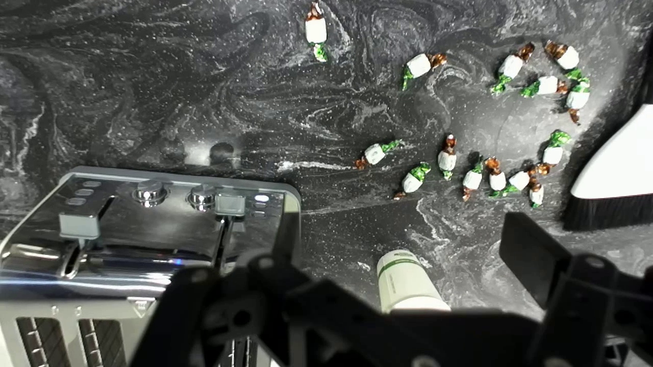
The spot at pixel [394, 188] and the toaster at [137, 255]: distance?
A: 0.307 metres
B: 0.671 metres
A
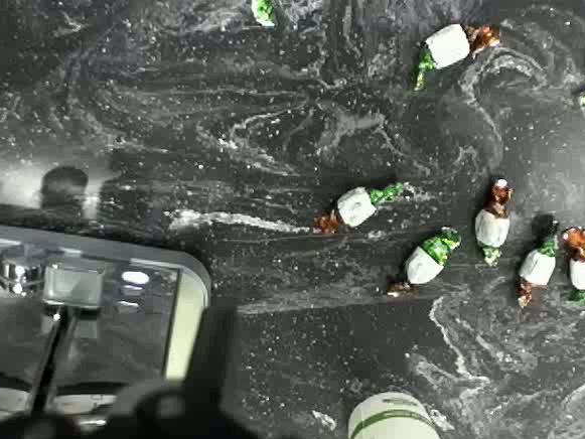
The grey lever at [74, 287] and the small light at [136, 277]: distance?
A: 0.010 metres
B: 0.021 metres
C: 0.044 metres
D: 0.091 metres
C
